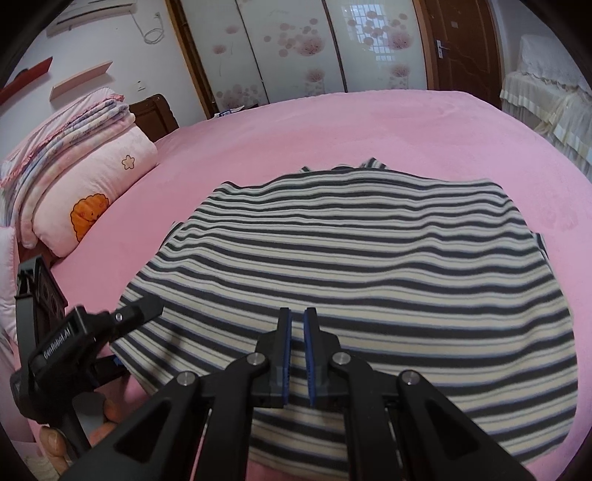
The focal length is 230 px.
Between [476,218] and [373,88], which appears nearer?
[476,218]

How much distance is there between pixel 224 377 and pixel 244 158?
0.499 m

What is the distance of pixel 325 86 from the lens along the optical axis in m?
1.465

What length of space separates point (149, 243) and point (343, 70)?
1.853 meters

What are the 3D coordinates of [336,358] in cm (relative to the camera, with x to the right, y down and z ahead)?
(1.5, 4.0, 8.0)

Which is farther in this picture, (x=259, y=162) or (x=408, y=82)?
(x=408, y=82)

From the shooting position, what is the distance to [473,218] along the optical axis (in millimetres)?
174

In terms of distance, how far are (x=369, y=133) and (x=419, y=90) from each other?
864mm

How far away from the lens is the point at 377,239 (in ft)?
0.663

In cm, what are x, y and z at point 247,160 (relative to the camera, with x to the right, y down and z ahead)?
(-11.3, -20.8, 45.9)

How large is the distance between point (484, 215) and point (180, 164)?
0.791 meters

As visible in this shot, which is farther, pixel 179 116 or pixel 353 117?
pixel 179 116

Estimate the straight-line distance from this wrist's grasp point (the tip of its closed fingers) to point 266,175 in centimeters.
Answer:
30.2

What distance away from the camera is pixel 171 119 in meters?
1.304

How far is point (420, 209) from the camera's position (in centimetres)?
21.4

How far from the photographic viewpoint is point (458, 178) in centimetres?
24.4

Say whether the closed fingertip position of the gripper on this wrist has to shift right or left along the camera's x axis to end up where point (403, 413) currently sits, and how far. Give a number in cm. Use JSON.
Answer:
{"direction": "right", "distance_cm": 3.4}

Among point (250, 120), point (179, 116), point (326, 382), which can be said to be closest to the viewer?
point (326, 382)

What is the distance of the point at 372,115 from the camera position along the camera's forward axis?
0.537 metres

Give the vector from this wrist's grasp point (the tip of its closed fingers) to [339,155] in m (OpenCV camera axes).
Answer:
(0.069, -0.209, 0.233)

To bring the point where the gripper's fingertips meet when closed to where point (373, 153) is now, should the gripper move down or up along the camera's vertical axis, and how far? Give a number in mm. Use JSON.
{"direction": "up", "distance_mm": 209}

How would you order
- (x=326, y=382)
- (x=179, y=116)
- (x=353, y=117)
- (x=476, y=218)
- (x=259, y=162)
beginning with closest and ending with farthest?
(x=326, y=382) < (x=476, y=218) < (x=259, y=162) < (x=353, y=117) < (x=179, y=116)

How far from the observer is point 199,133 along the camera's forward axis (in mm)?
1040

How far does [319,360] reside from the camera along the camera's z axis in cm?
8.2

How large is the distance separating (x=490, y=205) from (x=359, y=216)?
0.501 feet

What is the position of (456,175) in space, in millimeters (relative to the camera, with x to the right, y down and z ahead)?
(224, -114, 251)

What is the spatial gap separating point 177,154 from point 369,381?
1.050 meters
